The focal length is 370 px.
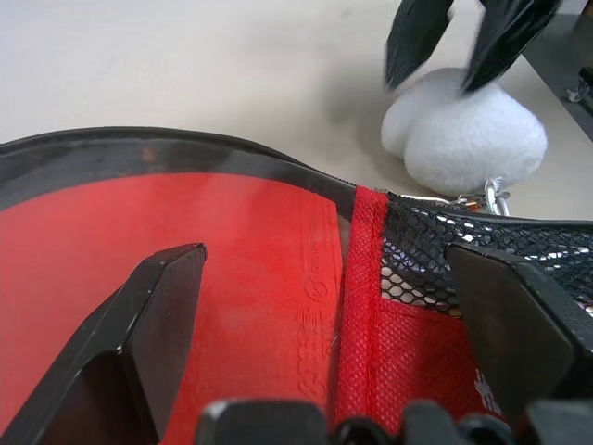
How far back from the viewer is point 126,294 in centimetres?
7.1

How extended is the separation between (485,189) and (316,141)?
82mm

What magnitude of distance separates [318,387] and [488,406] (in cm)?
4.2

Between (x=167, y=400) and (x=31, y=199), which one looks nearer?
(x=167, y=400)

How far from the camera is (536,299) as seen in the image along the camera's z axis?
0.214ft

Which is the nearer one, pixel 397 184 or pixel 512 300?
pixel 512 300

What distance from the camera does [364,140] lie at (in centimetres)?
18.7

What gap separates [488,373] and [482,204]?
8.6 centimetres

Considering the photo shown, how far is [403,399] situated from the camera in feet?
0.30

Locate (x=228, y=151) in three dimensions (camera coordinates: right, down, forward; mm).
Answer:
(-29, -32, 155)

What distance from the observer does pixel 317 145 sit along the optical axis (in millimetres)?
184

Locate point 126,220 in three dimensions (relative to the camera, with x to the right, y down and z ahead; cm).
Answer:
(-6.2, -0.3, 13.3)

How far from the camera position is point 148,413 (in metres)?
0.07

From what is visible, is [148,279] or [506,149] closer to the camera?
[148,279]

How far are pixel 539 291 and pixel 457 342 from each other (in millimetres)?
40

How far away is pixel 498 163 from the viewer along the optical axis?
142 mm

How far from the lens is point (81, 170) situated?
5.83 inches

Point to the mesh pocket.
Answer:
(417,248)
